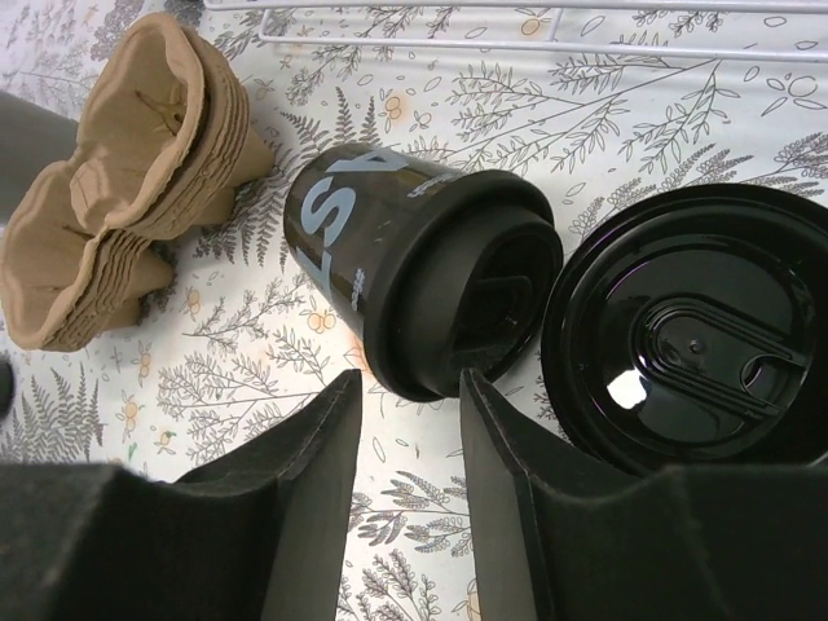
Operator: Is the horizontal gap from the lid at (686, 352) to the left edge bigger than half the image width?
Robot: yes
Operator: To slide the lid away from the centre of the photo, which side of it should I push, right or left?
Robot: left
